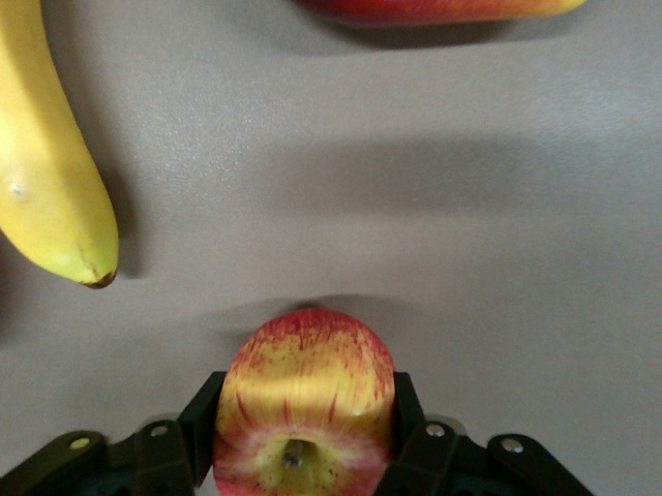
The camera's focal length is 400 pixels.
> Distance of the spot at pixel (638, 286) from the lens? Report lengths in cm.
18.4 cm
> Distance of the apple at (306, 398) from the lens? Report lengths in cm.
12.1 cm
> Distance of the spot at pixel (464, 262) from the lens? Report lengths in cm.
18.1 cm
> Distance of the spot at pixel (331, 160) from the lens? Report lengths in cm.
17.0 cm
> Distance of the spot at pixel (7, 143) from the lens? Report lengths in cm.
13.4 cm
> Distance of the spot at pixel (477, 198) from the lens? Report lengths in cm.
17.4 cm
> Is the spot at pixel (93, 186) more distant from the camera than 6.2 cm? Yes or no?
yes
> Camera distance of the spot at pixel (514, 479)? Report lengths in cm.
9.6 cm
